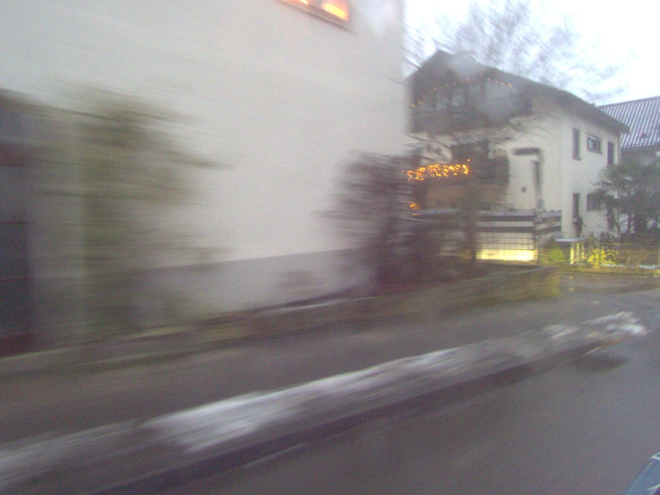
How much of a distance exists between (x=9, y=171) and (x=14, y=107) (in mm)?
639

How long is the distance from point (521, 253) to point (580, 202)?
21.9ft

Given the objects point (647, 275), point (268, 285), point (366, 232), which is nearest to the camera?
point (268, 285)

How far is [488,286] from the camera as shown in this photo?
888 centimetres

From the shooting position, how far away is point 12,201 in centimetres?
438

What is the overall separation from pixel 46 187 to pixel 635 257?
69.2ft

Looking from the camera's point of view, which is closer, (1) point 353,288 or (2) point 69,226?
(2) point 69,226

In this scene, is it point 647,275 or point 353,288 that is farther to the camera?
point 647,275

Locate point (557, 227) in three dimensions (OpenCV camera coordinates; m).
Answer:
(8.02, -0.70, 16.54)

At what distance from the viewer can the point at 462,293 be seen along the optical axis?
330 inches

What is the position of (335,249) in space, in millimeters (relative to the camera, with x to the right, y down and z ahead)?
(80, 23, 7667)

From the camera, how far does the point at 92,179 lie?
448cm

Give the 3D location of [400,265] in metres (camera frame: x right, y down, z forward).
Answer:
(1.27, 0.31, 8.34)

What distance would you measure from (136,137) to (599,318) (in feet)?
25.6

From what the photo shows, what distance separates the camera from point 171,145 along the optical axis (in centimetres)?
502

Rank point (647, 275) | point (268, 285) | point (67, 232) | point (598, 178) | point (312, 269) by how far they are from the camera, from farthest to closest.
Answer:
point (598, 178) → point (647, 275) → point (312, 269) → point (268, 285) → point (67, 232)

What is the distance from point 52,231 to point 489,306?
7.12 m

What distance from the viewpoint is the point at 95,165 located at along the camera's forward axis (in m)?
4.38

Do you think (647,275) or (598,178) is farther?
(598,178)

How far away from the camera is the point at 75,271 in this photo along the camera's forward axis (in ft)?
15.3

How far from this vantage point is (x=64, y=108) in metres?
4.38

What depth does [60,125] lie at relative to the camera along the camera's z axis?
447cm

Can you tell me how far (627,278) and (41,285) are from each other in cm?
1488
